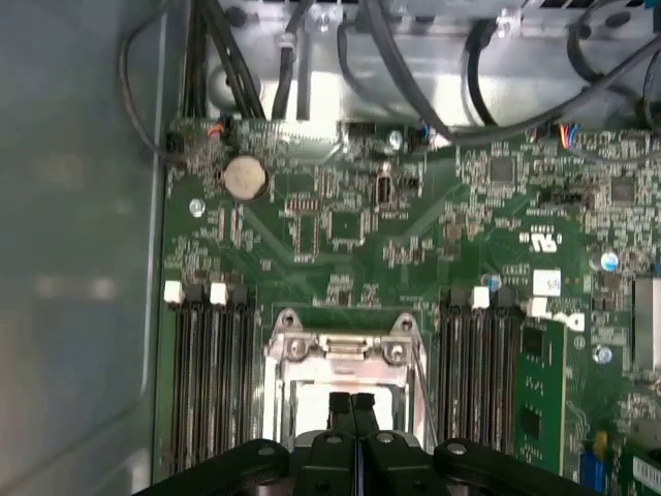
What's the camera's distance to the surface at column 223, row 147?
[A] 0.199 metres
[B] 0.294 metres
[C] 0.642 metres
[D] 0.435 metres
[A]
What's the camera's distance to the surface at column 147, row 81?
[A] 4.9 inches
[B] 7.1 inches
[B]
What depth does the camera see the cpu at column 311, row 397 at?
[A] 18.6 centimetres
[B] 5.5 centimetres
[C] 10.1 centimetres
[A]
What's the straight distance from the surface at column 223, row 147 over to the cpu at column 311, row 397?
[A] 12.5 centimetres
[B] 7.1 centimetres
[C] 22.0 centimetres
[A]
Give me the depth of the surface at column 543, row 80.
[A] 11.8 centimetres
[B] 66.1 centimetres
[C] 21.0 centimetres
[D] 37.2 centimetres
[C]
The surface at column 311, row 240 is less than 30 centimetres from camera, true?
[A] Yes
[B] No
[A]
